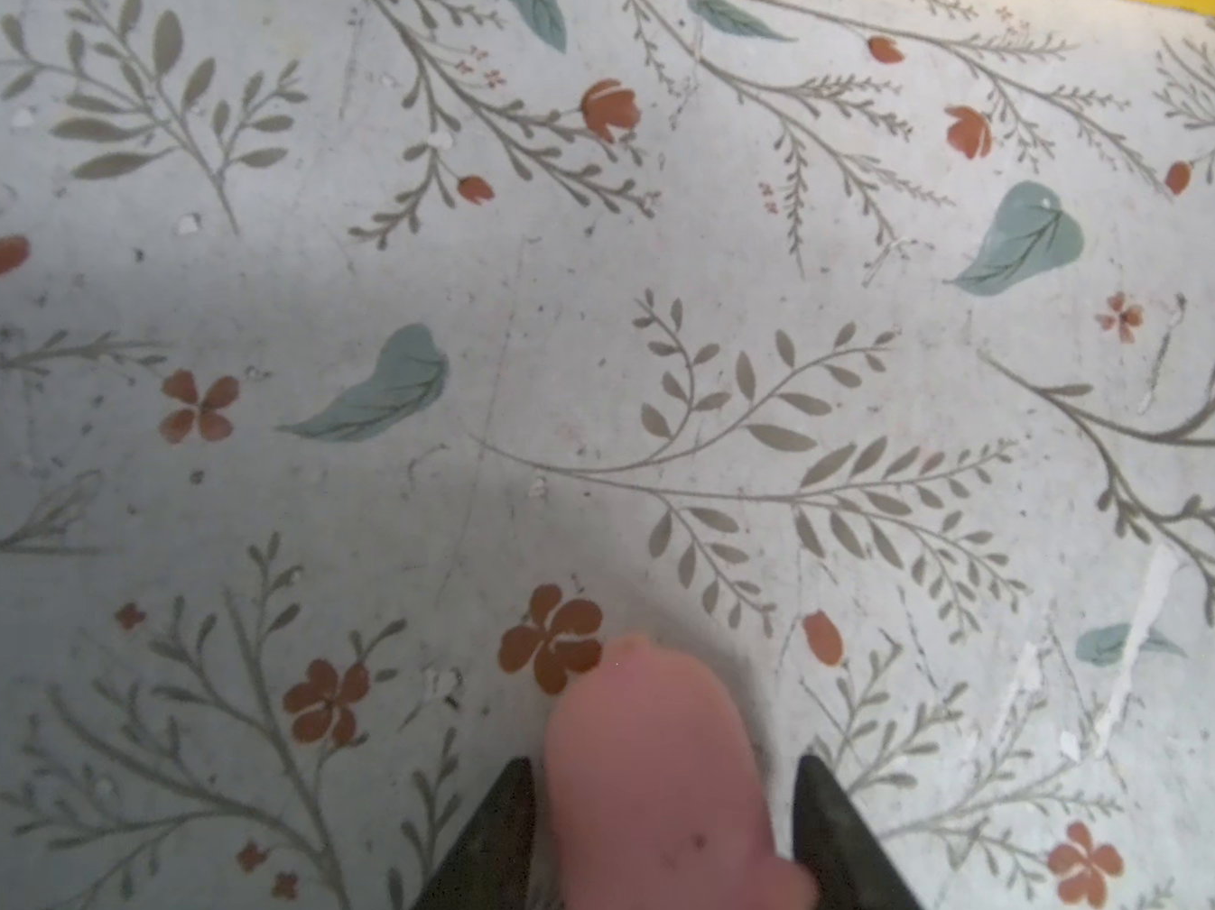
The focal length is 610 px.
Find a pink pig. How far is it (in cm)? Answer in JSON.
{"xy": [681, 890], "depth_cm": 7.9}
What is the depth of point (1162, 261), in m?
0.134
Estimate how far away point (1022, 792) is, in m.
0.112
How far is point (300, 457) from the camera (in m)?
0.101
